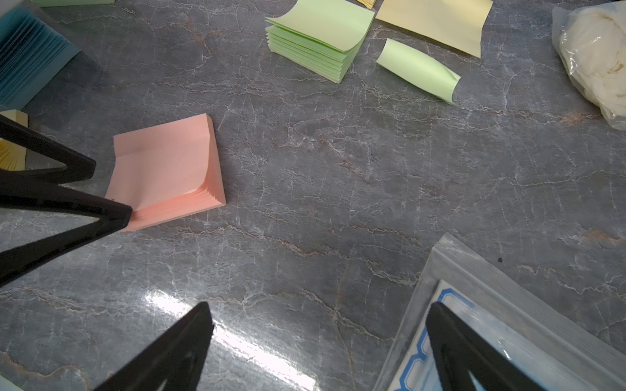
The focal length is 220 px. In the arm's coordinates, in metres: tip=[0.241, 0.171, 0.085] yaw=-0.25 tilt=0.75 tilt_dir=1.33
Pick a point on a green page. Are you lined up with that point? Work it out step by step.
Green page: pixel (414, 65)
Spot straight below the gripper: (320, 290)
Gap right in the picture ≈ 0.088 m
Gap up in the picture ≈ 0.188 m
Picture right, in the arm's axes = (cos(yaw), sin(yaw)) = (cos(-0.25), sin(-0.25)) = (0.969, -0.247)
Picture up, in the arm's axes = (-sin(yaw), cos(yaw)) = (0.247, 0.969)
Move = gap right × picture right + gap up × picture up = 0.088 × (0.969, -0.247) + 0.188 × (0.247, 0.969) = (0.132, 0.160) m
Target = tip + move = (0.241, 0.171) + (0.132, 0.160) = (0.373, 0.331) m
Distance to move = √(0.132² + 0.160²) = 0.207 m
Lined up (within 0.02 m)? 0.207 ≥ 0.02, so no
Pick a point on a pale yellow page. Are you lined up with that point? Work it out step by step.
Pale yellow page: pixel (451, 21)
Spot straight below the gripper: (320, 290)
Gap right in the picture ≈ 0.133 m
Gap up in the picture ≈ 0.242 m
Picture right, in the arm's axes = (cos(yaw), sin(yaw)) = (cos(-0.25), sin(-0.25)) = (0.969, -0.247)
Picture up, in the arm's axes = (-sin(yaw), cos(yaw)) = (0.247, 0.969)
Move = gap right × picture right + gap up × picture up = 0.133 × (0.969, -0.247) + 0.242 × (0.247, 0.969) = (0.189, 0.202) m
Target = tip + move = (0.241, 0.171) + (0.189, 0.202) = (0.430, 0.373) m
Distance to move = √(0.189² + 0.202²) = 0.277 m
Lined up (within 0.02 m)? 0.277 ≥ 0.02, so no
